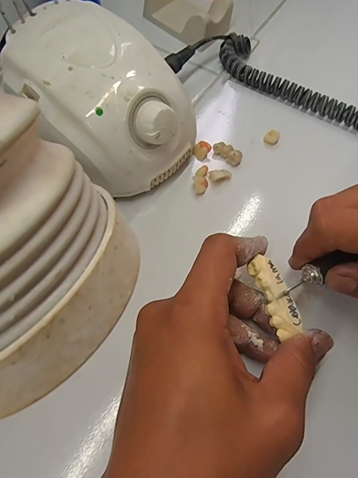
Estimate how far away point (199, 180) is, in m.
0.26
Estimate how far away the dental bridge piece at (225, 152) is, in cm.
27.7
